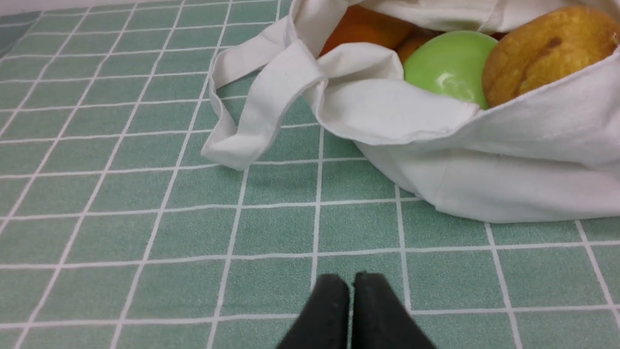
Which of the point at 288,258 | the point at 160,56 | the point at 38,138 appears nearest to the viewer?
the point at 288,258

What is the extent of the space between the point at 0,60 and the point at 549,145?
0.458 metres

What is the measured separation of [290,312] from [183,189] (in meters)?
0.116

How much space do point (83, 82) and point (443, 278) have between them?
1.072ft

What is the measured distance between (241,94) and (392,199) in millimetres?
157

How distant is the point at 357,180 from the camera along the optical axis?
33.7 cm

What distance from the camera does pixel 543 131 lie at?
226 mm

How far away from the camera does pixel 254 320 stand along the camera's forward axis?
0.890 feet

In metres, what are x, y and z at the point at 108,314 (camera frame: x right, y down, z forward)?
(-0.100, 0.069, 0.284)

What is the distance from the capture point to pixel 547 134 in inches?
8.90

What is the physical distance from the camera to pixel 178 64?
46.0 cm

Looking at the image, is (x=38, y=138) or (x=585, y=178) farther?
(x=38, y=138)

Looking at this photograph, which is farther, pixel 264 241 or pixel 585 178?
pixel 264 241

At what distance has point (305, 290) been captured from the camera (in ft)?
0.921

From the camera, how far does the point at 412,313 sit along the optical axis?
10.37 inches

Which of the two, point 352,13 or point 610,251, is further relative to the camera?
point 352,13

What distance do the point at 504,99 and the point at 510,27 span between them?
0.085 m

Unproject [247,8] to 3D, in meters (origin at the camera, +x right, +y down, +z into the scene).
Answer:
(-0.058, -0.153, 0.523)

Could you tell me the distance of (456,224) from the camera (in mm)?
302

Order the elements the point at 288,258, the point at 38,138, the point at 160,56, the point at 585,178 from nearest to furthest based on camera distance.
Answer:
the point at 585,178 → the point at 288,258 → the point at 38,138 → the point at 160,56

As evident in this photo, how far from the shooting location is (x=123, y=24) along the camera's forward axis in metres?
0.524

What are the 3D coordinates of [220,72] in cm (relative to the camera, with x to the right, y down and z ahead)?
(-6.7, -7.7, 42.9)

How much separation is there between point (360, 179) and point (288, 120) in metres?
0.080
